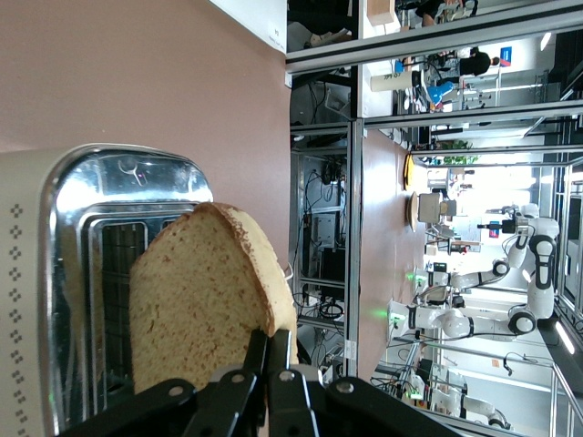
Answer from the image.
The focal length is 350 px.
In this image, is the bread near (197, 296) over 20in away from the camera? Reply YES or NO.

NO

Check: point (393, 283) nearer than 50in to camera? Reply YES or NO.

NO

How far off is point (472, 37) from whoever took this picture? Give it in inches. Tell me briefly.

Depth: 24.9in.

